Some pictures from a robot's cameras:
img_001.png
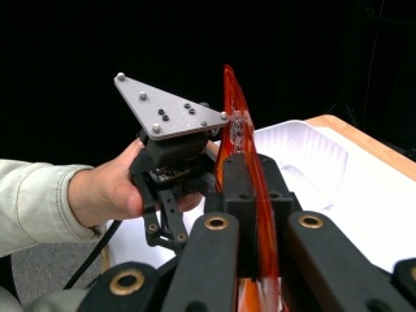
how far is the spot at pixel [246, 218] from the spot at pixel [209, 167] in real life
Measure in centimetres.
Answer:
Roughly 16.8 centimetres
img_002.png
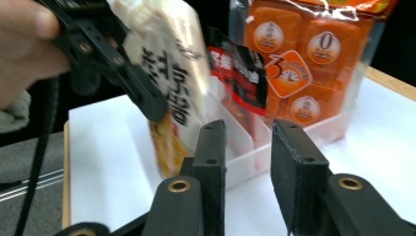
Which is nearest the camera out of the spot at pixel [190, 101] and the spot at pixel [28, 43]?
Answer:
The spot at pixel [190, 101]
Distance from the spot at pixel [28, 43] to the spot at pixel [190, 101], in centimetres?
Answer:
Roughly 15.8 centimetres
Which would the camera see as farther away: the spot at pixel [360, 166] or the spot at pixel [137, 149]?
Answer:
The spot at pixel [137, 149]
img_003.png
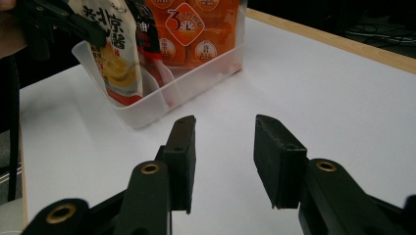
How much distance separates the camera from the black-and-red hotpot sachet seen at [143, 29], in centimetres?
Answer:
Roughly 25.0 centimetres
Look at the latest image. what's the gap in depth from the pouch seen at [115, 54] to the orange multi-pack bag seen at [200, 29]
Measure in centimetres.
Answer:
Roughly 7.6 centimetres
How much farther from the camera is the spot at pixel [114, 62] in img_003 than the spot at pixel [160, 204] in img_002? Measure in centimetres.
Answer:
19.5 centimetres
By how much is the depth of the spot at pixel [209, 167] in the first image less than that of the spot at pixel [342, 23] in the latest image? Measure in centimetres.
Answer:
123.5 centimetres
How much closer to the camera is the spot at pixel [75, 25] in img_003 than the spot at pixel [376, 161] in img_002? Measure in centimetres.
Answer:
6.8 centimetres
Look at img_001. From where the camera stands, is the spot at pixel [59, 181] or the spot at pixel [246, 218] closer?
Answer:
The spot at pixel [246, 218]
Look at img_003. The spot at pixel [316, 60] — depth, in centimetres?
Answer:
Roughly 35.6 centimetres
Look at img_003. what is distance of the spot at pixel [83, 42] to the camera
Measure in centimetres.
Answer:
Roughly 31.5 centimetres
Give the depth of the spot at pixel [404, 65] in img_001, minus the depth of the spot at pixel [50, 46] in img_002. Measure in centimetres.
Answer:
111.1 centimetres
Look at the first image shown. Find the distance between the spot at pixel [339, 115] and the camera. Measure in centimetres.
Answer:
Roughly 157.5 centimetres
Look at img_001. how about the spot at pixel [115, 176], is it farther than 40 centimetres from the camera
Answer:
No
